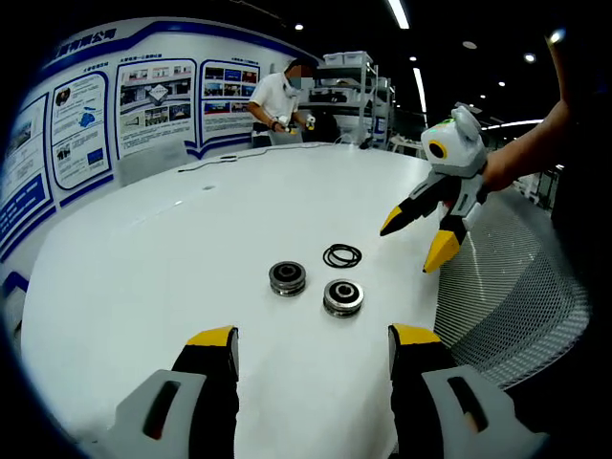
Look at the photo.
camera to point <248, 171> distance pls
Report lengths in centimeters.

71.3

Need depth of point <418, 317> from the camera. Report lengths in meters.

0.189

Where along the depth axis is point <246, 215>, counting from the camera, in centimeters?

39.2

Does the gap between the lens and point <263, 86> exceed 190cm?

no

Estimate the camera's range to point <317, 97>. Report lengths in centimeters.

227.9

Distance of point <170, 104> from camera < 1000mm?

no

